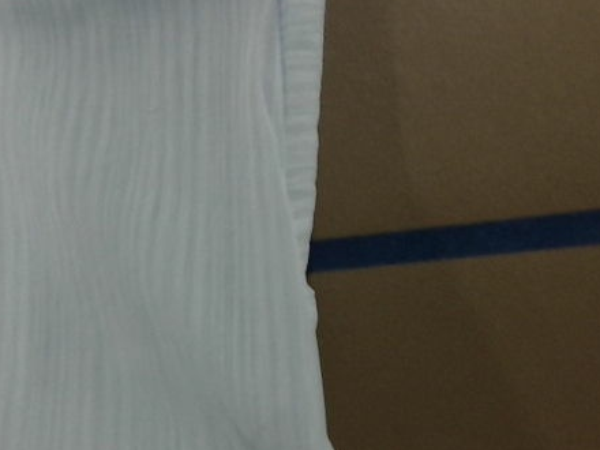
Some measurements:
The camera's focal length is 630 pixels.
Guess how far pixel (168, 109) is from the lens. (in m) 0.190 meters
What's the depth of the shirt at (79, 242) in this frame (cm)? 19.3 centimeters
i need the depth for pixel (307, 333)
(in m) 0.180 meters
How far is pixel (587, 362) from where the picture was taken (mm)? 175 millimeters
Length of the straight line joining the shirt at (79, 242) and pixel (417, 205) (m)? 0.103 meters
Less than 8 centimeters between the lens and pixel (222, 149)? no
